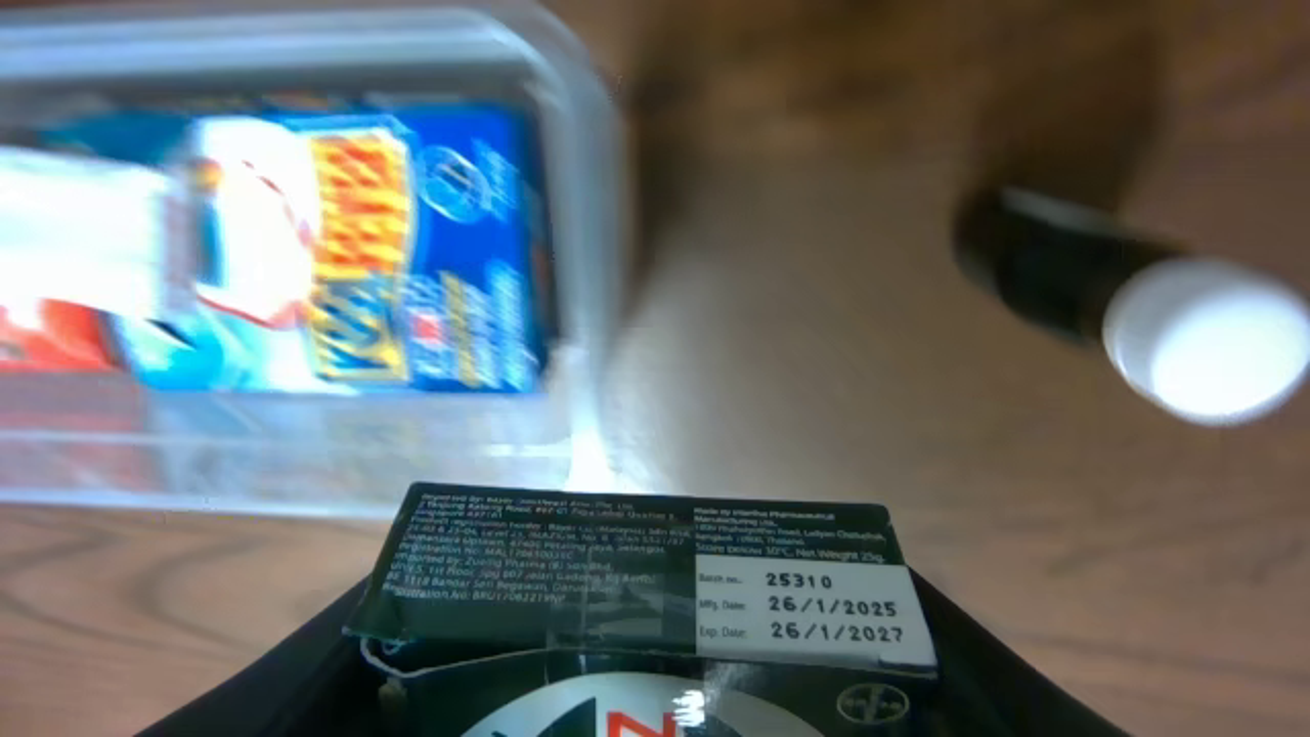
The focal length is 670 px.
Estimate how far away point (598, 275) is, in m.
0.260
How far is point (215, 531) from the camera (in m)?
0.340
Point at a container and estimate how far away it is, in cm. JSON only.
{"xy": [111, 443], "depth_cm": 32.6}
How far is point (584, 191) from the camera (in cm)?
24.8
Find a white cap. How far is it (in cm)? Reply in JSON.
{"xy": [1208, 324], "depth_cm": 13.1}
